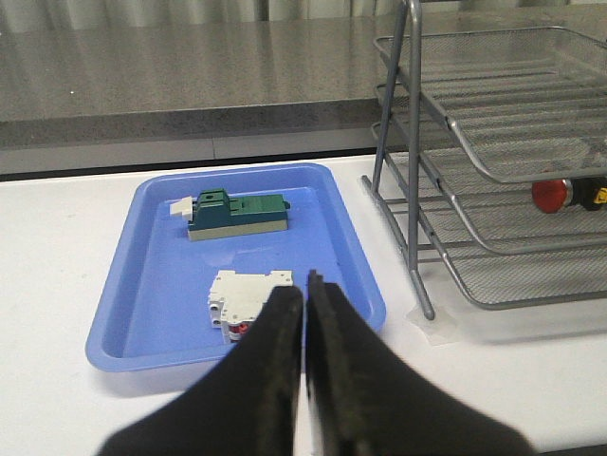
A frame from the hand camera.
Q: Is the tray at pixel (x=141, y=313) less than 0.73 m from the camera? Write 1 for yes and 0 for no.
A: 1
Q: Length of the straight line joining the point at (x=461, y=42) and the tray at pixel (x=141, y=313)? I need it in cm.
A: Looks like 50.6 cm.
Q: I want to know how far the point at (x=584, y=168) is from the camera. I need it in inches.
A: 13.7 in.
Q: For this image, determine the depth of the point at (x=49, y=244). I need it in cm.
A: About 56.5 cm.
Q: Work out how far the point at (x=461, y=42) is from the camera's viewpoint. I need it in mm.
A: Depth: 612 mm.
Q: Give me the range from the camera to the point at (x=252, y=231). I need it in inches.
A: I'd estimate 22.1 in.
